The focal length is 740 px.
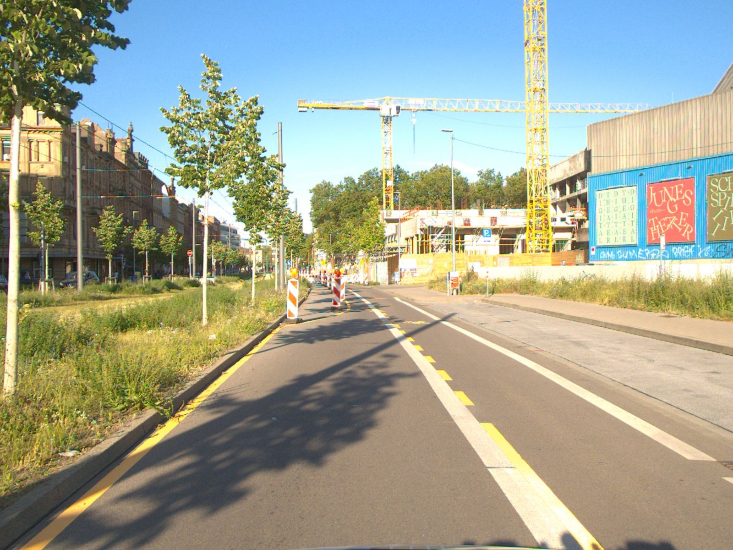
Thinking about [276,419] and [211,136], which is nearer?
[276,419]

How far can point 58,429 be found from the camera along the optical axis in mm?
6159

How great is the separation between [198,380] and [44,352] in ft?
7.86

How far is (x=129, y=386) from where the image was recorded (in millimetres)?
7771

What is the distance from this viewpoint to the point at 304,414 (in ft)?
26.1

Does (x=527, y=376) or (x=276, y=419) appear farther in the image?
(x=527, y=376)

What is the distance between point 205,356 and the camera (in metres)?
11.8

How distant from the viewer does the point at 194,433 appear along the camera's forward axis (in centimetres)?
697

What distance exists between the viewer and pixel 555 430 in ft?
23.8

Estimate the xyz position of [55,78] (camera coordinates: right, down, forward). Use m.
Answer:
(-3.15, -1.90, 7.57)

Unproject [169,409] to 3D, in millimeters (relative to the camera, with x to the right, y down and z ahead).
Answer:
(-1986, 1297, 7535)

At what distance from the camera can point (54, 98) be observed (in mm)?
7948

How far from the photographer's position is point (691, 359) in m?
12.3

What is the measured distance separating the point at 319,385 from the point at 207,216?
9025 mm

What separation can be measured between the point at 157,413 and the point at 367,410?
7.18 ft

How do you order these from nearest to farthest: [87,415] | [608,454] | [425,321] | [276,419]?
[608,454] → [87,415] → [276,419] → [425,321]

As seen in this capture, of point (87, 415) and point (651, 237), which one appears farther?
point (651, 237)

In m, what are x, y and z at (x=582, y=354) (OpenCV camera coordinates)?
(4.00, 1.40, 13.55)

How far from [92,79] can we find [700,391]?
8.19 m

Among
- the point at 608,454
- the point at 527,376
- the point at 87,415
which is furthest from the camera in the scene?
the point at 527,376

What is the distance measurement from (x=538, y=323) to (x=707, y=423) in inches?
524

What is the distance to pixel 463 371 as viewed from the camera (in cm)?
1131

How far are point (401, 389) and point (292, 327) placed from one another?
34.4 ft
